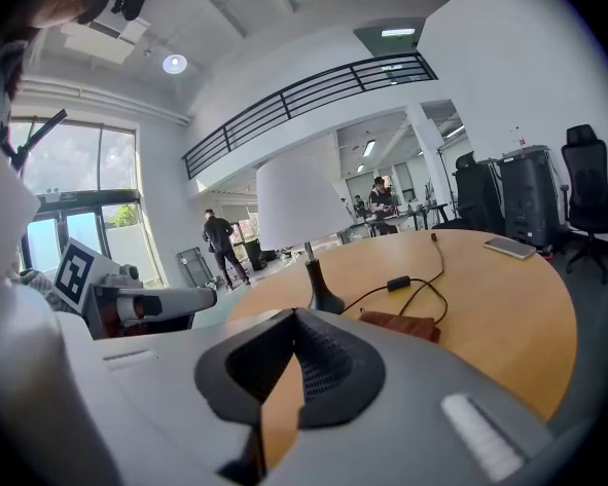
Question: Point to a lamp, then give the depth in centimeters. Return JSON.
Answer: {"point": [297, 206], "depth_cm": 24.6}

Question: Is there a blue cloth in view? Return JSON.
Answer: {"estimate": false}

